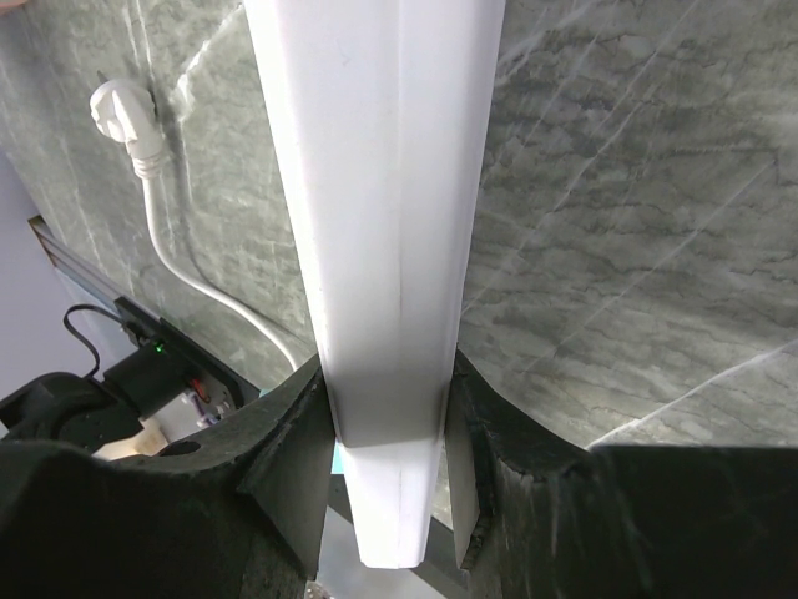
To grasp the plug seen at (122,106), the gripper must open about 2.7 centimeters.
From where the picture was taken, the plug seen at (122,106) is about 25.4 centimeters away.
